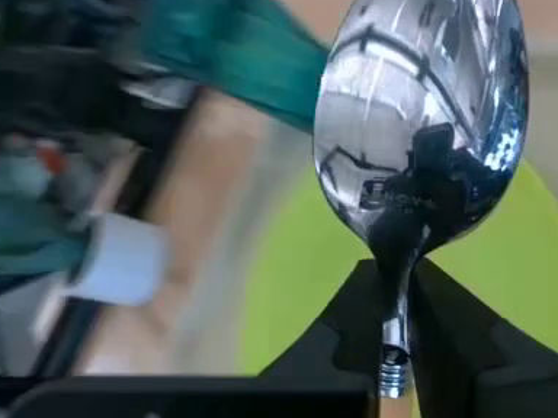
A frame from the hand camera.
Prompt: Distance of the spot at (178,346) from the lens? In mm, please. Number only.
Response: 424

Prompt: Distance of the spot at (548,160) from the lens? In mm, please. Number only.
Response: 240

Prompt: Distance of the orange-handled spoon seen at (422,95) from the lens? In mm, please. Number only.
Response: 83

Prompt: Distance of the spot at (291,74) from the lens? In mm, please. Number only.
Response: 337

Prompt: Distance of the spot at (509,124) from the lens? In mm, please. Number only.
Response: 81

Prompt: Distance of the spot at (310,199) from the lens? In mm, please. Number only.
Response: 360

